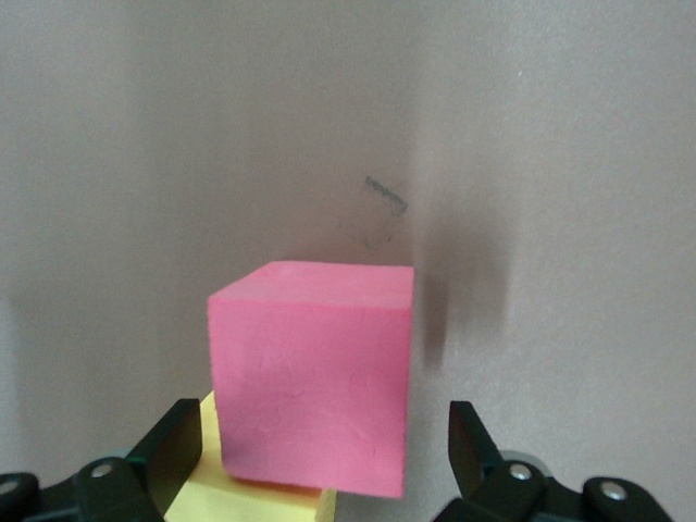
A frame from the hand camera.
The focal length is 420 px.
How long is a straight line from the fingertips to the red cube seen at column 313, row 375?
56 mm
